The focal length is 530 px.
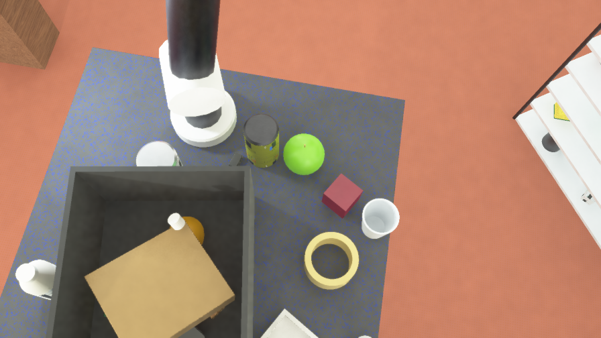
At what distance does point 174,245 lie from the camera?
898 millimetres

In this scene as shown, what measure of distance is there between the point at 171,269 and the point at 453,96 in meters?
1.676

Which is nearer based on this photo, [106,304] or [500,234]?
[106,304]

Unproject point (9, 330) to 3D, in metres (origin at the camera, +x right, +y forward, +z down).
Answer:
(-0.524, 0.946, 0.292)

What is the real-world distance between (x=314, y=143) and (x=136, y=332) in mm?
460

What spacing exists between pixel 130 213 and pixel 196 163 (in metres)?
0.162

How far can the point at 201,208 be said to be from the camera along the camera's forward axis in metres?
1.035

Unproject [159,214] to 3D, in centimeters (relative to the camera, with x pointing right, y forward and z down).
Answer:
(-27.6, 102.8, 9.0)

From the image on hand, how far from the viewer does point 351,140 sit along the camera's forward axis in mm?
1101

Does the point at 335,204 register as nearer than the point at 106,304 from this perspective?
No

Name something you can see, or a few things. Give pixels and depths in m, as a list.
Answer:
- box [160,287]: 0.859 m
- plug [235,159]: 1.066 m
- cup [379,218]: 1.040 m
- bottle [37,277]: 0.861 m

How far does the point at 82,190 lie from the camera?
90.7 centimetres

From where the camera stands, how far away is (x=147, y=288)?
85.5 cm

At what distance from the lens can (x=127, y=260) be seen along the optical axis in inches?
34.38

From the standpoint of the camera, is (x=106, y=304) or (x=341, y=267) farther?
(x=341, y=267)

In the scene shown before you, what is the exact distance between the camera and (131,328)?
32.29 inches

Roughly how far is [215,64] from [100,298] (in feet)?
1.427

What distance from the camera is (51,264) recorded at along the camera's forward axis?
899 millimetres
